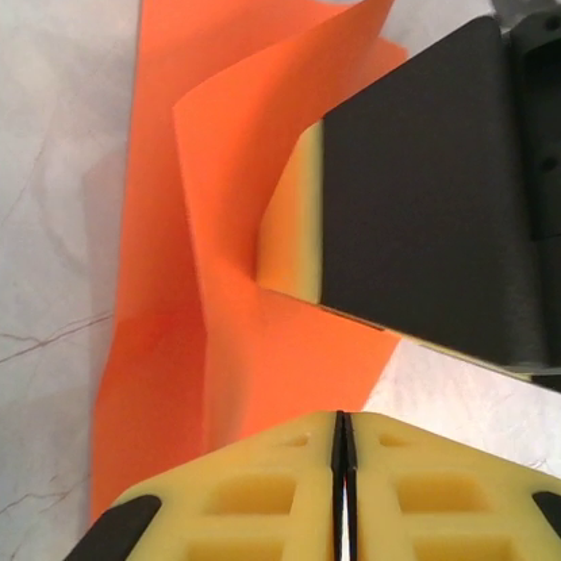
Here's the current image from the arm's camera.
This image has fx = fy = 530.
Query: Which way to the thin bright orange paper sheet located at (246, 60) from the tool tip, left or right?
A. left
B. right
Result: A.
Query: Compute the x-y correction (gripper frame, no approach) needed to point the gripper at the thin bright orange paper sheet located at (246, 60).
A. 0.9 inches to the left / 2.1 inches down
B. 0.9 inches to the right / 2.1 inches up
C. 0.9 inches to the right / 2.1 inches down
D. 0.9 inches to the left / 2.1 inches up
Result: D.
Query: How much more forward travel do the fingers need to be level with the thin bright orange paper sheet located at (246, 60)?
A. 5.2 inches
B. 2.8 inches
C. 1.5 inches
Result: B.
